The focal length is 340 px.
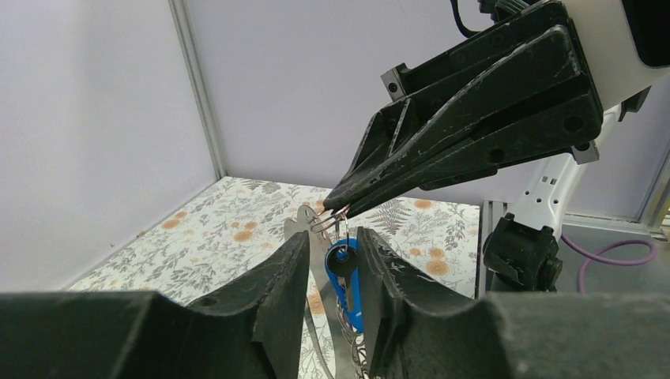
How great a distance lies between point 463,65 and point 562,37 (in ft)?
0.159

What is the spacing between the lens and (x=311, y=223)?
0.546ft

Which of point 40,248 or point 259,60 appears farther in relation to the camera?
point 259,60

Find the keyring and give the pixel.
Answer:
(329,222)

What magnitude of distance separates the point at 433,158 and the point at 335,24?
2.159 feet

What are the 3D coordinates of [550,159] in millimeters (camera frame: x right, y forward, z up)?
(278, 439, 43)

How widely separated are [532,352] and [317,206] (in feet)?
2.595

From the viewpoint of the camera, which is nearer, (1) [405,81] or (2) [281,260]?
(2) [281,260]

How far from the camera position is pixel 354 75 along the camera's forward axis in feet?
2.477

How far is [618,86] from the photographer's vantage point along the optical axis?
0.149m

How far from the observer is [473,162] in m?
0.158

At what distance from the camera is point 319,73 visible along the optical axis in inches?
30.79

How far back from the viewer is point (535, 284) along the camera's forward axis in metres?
0.421

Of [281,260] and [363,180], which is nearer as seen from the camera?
[281,260]

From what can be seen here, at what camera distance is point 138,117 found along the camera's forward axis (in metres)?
0.759

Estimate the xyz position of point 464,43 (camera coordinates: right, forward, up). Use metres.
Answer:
(0.066, 0.172, 0.077)

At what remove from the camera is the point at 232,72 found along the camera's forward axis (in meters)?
0.857

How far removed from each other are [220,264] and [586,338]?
684 mm
